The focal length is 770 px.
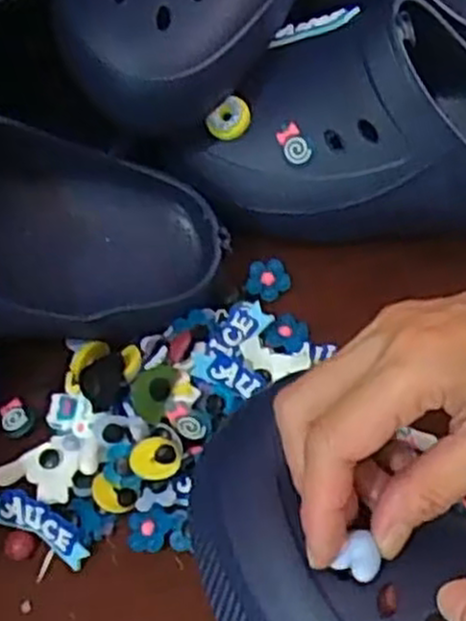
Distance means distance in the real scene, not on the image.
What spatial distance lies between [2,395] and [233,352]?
129 mm

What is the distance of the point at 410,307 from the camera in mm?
262

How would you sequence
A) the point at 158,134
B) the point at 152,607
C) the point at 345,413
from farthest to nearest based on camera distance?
the point at 158,134 → the point at 152,607 → the point at 345,413

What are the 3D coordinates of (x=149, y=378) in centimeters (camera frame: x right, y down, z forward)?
(-4.3, 3.5, 40.0)

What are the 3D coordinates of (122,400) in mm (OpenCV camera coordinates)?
(-56, 46, 400)

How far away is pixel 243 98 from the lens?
0.428 metres

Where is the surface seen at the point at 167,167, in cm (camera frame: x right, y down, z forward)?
(-3.6, -7.9, 43.1)

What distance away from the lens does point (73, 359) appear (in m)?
0.425

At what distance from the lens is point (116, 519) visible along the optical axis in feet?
1.305

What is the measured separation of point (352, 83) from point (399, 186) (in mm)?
60

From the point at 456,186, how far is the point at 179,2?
0.554ft

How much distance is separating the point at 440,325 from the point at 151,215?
0.729 ft

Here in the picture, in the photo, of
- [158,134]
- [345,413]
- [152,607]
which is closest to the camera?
[345,413]

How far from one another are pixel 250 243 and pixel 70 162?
109 mm

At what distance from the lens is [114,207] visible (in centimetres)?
42.8

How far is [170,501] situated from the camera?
0.387 m

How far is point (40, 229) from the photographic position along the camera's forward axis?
0.415 m

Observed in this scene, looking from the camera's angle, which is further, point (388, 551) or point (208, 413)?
point (208, 413)

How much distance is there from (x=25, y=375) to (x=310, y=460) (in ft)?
0.758

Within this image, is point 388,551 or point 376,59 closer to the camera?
point 388,551

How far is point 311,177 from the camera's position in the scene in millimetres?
416

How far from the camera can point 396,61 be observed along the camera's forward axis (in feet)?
1.277
